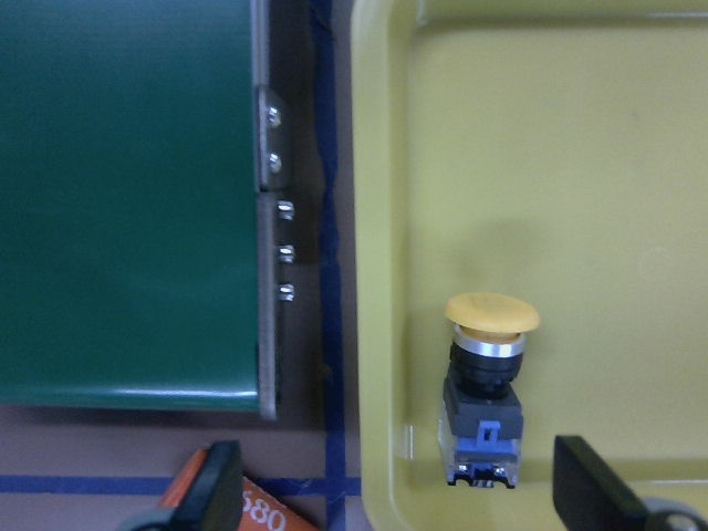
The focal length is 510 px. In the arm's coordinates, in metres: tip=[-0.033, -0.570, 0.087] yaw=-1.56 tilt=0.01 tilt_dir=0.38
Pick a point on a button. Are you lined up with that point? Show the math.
Button: at (483, 388)
Going straight down, the gripper lands at: (384, 385)
Offset right in the picture ≈ 0.041 m
Offset up in the picture ≈ 0.002 m
Picture right, in the arm's axes = (cos(yaw), sin(yaw)) = (cos(-1.56), sin(-1.56)) = (0.011, -1.000)
Picture up, in the arm's axes = (-sin(yaw), cos(yaw)) = (1.000, 0.011)
Move = offset right · picture right + offset up · picture up = 0.041 · (0.011, -1.000) + 0.002 · (1.000, 0.011) = (0.002, -0.041) m
Goal = tip + move = (-0.033, -0.570) + (0.002, -0.041) = (-0.031, -0.611) m
Distance to move = √(0.002² + (-0.041)²) = 0.041 m
Lined up (within 0.02 m)? 0.041 ≥ 0.02, so no
